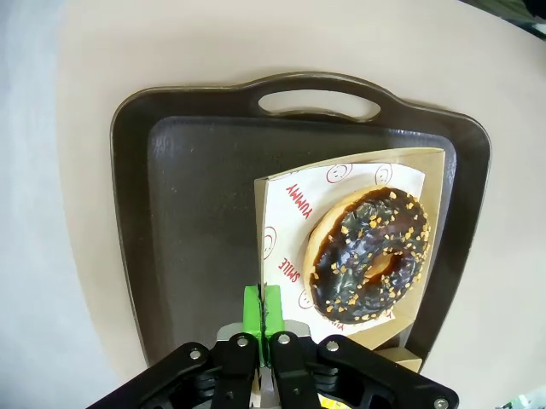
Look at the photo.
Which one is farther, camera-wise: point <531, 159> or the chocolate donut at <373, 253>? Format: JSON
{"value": "point <531, 159>"}
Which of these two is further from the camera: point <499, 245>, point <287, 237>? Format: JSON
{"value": "point <499, 245>"}
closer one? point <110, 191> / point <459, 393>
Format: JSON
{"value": "point <110, 191>"}
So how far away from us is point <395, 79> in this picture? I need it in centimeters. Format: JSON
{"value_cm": 21}
